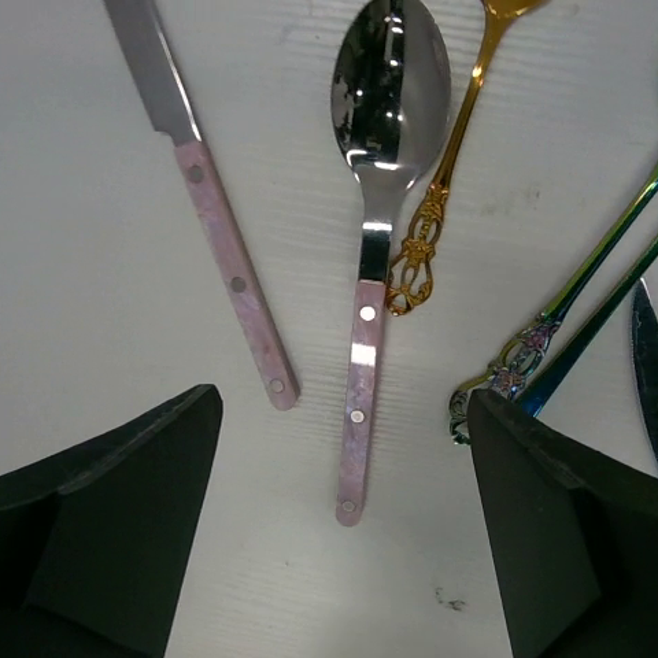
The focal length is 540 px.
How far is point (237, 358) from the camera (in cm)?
23.6
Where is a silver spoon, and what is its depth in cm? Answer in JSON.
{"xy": [391, 81], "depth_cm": 16.9}
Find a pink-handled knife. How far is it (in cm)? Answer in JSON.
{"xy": [191, 150], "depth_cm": 20.8}
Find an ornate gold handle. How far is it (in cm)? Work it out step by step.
Location: (410, 267)
Opposite edges: (404, 313), (425, 194)
Apparent size = sqrt((425 - 404)^2 + (313 - 194)^2) = 121 px
Actual size: about 4.7 cm
Depth = focal length * actual size / apparent size = 540 * 4.7 / 121 = 21.0 cm
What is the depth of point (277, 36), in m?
0.19
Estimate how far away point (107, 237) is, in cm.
22.9
